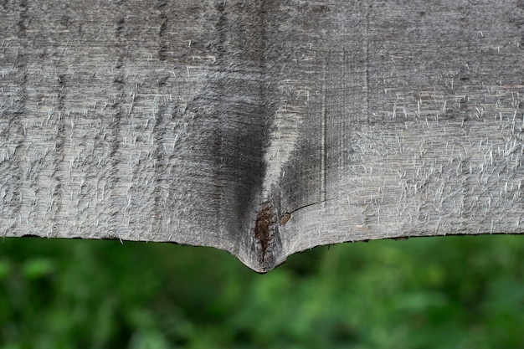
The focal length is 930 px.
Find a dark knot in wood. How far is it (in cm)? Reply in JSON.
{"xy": [264, 228], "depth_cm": 42.6}
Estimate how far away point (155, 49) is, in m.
0.42
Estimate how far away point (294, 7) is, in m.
0.42
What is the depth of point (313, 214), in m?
0.43
